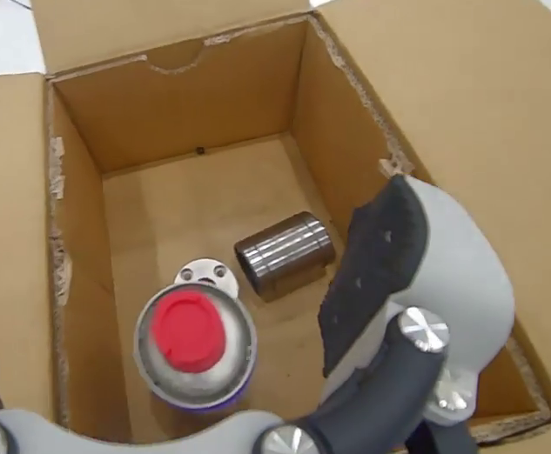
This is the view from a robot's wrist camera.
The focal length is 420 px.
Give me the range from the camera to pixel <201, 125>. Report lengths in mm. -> From where the picture was taken, pixel <201, 125> is about 415 millimetres away.
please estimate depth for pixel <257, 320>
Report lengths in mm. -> Measured from the camera, pixel <257, 320> is 390 millimetres away.
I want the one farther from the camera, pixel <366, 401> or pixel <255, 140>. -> Of the two, pixel <366, 401> and pixel <255, 140>, the farther is pixel <255, 140>.
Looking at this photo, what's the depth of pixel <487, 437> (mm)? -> The depth at pixel <487, 437> is 220 millimetres.
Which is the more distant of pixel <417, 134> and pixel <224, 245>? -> As for pixel <417, 134> and pixel <224, 245>, the farther away is pixel <224, 245>.
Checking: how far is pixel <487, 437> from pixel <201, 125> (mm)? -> The distance from pixel <487, 437> to pixel <201, 125> is 320 millimetres.
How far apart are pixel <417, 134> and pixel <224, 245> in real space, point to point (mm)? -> distance from pixel <417, 134> to pixel <224, 245> is roughly 205 millimetres
